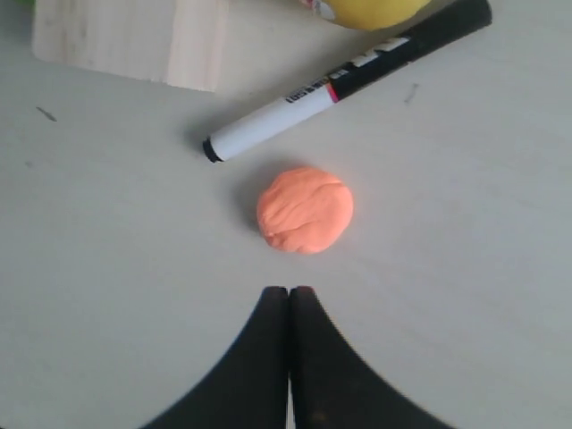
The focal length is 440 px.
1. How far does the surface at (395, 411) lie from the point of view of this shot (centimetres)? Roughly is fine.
~6 centimetres
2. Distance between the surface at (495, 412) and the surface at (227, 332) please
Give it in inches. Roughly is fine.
~6 inches
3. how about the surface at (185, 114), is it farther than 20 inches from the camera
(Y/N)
N
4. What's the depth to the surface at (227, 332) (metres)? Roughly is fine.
~0.26 metres
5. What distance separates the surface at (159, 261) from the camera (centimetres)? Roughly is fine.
~26 centimetres
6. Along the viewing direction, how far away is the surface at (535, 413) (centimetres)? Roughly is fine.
~24 centimetres
